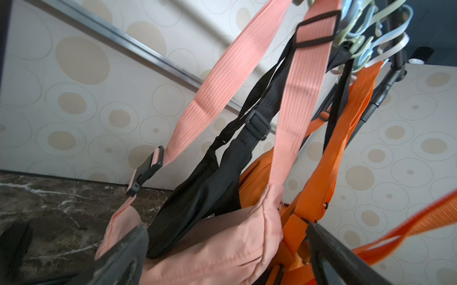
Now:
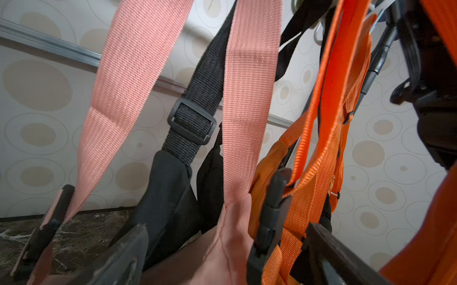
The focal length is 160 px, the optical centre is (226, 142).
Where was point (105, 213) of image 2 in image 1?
[114, 187]
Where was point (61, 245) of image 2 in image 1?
[75, 206]
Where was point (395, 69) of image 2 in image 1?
[394, 106]
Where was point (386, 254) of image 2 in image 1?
hidden
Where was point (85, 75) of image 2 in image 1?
[124, 59]
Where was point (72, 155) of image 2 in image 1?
[96, 128]
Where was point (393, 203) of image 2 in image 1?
[375, 226]
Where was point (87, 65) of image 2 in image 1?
[129, 51]
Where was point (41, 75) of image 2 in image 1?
[88, 52]
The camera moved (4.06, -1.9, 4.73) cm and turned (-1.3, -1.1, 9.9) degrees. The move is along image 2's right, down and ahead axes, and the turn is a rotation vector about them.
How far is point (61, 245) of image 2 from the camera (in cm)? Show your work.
In image 1: (75, 206)
Lens distortion: small, but non-square pixels can throw off triangulation
Depth ≈ 38.6 cm
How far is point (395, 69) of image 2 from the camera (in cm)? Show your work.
In image 1: (394, 106)
Lens distortion: small, but non-square pixels can throw off triangulation
Depth ≈ 62.9 cm
